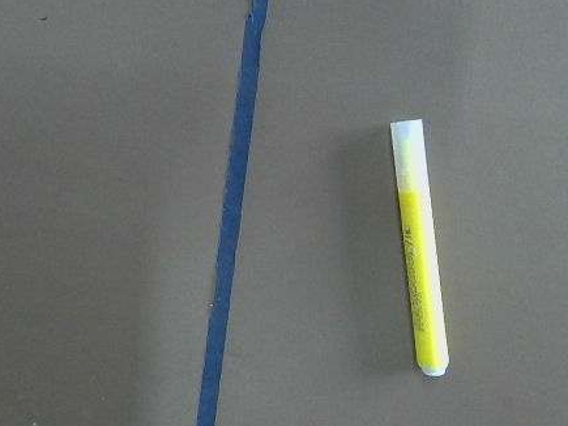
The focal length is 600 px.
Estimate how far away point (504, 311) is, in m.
0.321
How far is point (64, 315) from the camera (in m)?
0.325
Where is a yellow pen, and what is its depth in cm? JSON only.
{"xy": [408, 132], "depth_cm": 30.9}
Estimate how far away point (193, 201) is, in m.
0.320
